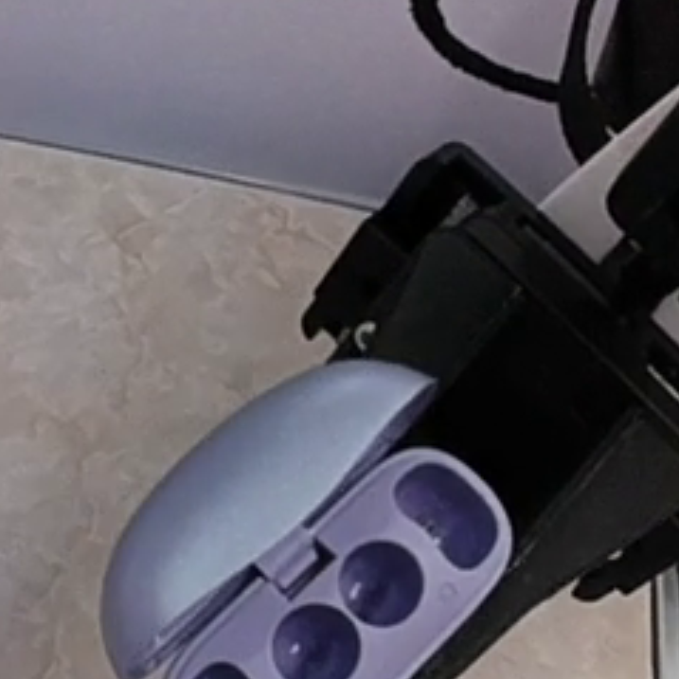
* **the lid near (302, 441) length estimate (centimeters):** 5.2
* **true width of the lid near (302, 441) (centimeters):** 1.7
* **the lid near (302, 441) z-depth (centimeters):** 13.4
